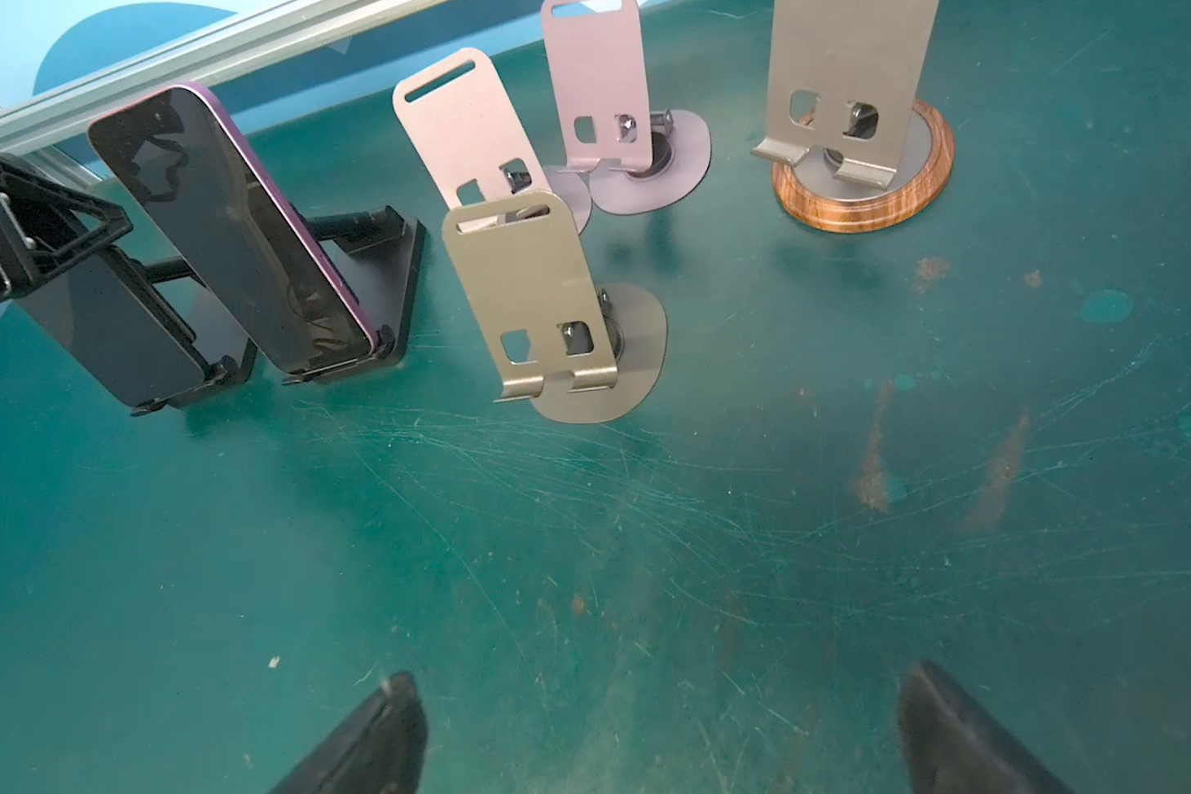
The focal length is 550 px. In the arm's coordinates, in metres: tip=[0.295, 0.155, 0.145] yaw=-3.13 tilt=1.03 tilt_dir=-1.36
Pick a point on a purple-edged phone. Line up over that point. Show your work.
Purple-edged phone: pixel (170, 144)
Where the gripper would land: (753, 716)
Offset right in the image ≈ -0.236 m
Offset up in the image ≈ 0.223 m
Image right, in the arm's axes = (cos(yaw), sin(yaw)) = (cos(-3.13), sin(-3.13)) = (-1.000, -0.012)
Image up, in the arm's axes = (-sin(yaw), cos(yaw)) = (0.012, -1.000)
Move = offset right × image right + offset up × image up = -0.236 × (-1.000, -0.012) + 0.223 × (0.012, -1.000) = (0.239, -0.220) m
Target = tip + move = (0.295, 0.155) + (0.239, -0.220) = (0.534, -0.065) m
Length of the move = √(0.239² + (-0.220)²) = 0.325 m
Lined up to begin with (within 0.02 m)? 0.325 ≥ 0.02, so no
